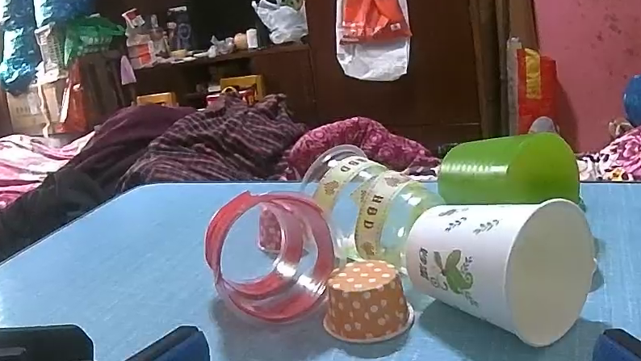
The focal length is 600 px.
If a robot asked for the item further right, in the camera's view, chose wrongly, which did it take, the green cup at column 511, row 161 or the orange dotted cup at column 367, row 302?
The orange dotted cup.
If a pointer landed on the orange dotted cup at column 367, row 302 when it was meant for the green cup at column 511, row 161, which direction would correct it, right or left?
Right.
